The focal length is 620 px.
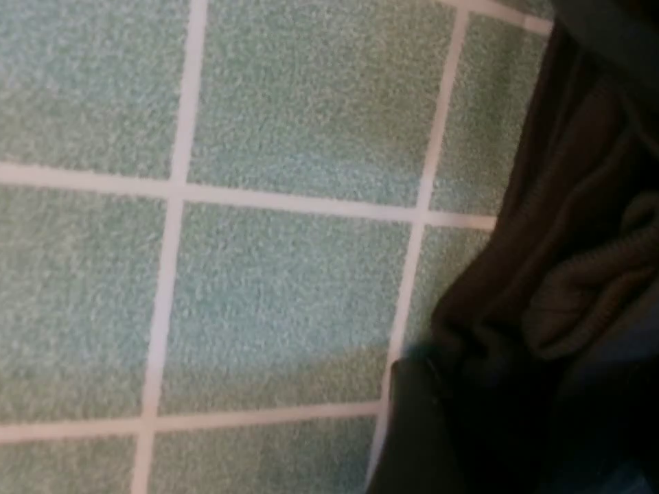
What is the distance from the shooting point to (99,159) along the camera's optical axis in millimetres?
97

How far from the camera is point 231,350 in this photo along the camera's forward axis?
0.371 ft

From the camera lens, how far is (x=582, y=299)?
121 mm

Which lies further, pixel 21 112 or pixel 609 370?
pixel 609 370

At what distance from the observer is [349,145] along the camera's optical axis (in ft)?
0.380

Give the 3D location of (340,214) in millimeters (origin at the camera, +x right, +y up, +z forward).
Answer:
(2, 6, 118)

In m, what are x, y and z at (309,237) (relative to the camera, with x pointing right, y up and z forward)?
(-0.004, 0.002, 0.116)

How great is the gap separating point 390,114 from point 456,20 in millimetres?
22

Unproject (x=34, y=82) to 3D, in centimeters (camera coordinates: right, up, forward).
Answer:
(-4.4, 2.4, 9.2)

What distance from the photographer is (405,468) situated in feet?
0.274

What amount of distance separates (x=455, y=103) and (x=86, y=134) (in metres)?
0.070

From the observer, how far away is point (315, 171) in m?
0.114

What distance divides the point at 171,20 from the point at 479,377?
0.087 metres

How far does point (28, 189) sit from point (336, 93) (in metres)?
0.054

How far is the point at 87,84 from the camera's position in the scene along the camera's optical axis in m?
0.095

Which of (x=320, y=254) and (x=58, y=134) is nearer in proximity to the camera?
(x=58, y=134)

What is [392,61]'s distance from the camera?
11.6cm

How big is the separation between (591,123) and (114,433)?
104mm

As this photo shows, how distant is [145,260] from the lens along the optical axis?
0.103m

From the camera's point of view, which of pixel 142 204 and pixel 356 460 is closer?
pixel 142 204

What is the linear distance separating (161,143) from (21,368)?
4.2 centimetres
